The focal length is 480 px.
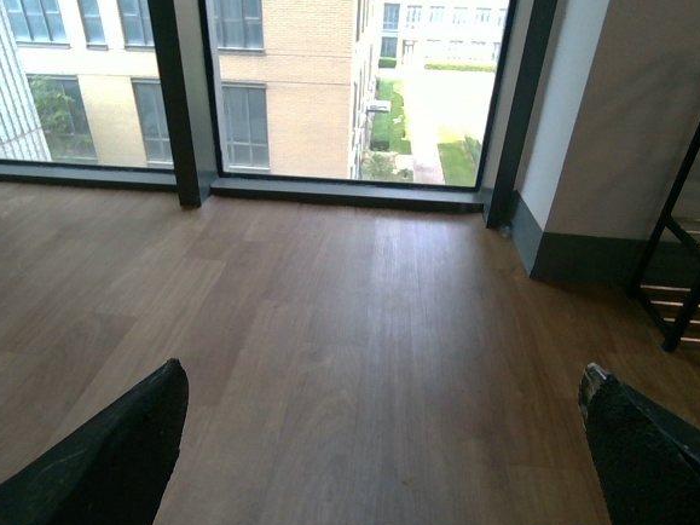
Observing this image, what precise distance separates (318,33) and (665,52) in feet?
0.26

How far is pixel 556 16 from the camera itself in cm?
8.2

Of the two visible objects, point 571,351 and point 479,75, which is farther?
point 479,75

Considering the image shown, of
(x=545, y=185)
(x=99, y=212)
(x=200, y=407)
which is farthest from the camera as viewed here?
(x=99, y=212)

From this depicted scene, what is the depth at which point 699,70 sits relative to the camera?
0.07 metres

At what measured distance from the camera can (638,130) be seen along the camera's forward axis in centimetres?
7.3

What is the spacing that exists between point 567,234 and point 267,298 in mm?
52

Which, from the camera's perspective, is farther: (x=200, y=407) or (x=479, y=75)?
(x=479, y=75)

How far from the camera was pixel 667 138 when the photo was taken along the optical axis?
2.88 inches

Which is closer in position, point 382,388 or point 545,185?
point 382,388

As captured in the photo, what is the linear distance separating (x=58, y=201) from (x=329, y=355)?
8.1cm

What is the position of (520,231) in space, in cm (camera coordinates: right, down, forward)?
(3.3, -0.6, 9.6)

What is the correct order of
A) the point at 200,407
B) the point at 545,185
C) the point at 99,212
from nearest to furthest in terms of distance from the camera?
1. the point at 200,407
2. the point at 545,185
3. the point at 99,212

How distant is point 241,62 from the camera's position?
12.8 cm

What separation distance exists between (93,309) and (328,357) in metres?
0.04

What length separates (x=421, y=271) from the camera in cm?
8.9

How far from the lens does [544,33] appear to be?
8.4 centimetres

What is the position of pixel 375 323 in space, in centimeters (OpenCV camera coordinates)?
(0.4, 1.0, 7.5)

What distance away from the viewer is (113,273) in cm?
8.4

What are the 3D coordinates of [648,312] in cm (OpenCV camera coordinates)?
(4.9, 0.8, 7.9)

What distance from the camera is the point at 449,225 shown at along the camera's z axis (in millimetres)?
106

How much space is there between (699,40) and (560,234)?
0.03m

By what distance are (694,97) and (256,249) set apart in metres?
0.07
